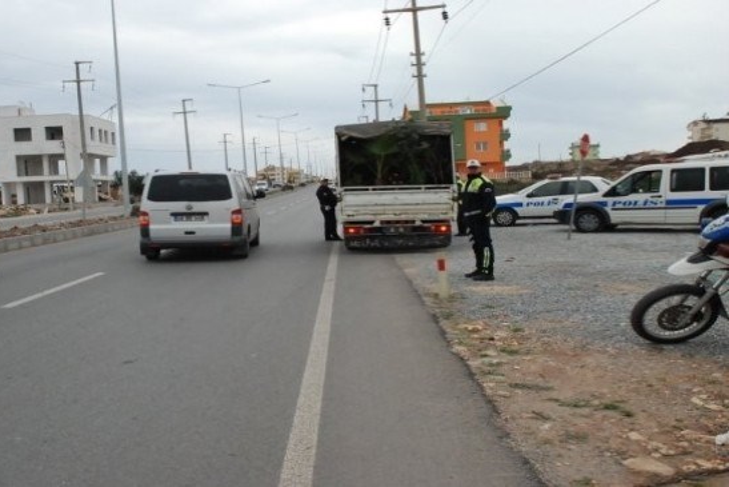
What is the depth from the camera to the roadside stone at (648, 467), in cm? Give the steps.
Edges: (621, 461), (675, 470)
Actual span parallel to the image plane: about 28.2 cm
Span in the image = sqrt((675 - 621)^2 + (470 - 461)^2) = 55 px
Focal length: about 780 px
Distance from the camera = focal length * actual span / span in the image = 780 * 28.2 / 55 = 399.9 cm
